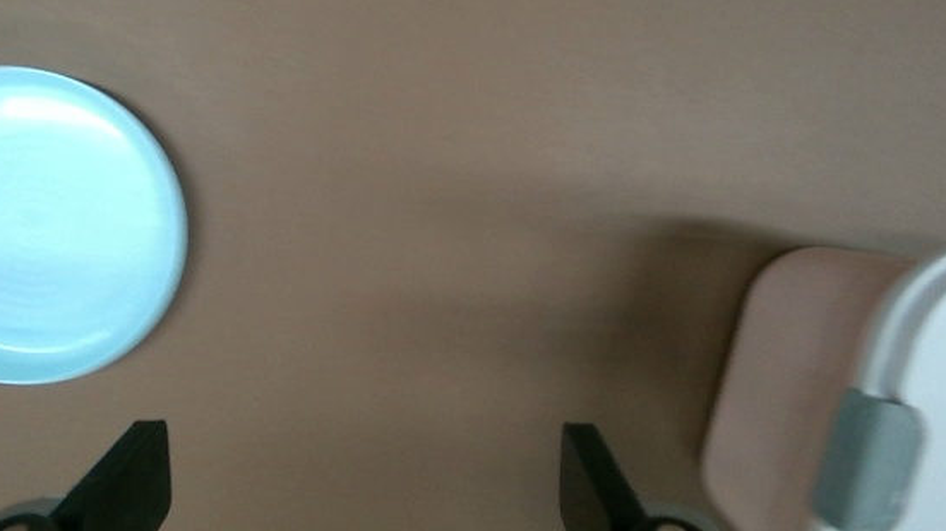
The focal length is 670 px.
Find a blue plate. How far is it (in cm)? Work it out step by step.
Pixel: (21, 223)
Endpoints: (19, 67), (19, 382)
Size in pixels = 382 − 67 = 315 px
Actual size ≈ 18.5 cm
Depth = focal length × actual size ÷ size in pixels = 670 × 18.5 ÷ 315 = 39.3 cm
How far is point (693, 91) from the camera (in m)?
0.435
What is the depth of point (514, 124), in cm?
42.5
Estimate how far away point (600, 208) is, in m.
0.436
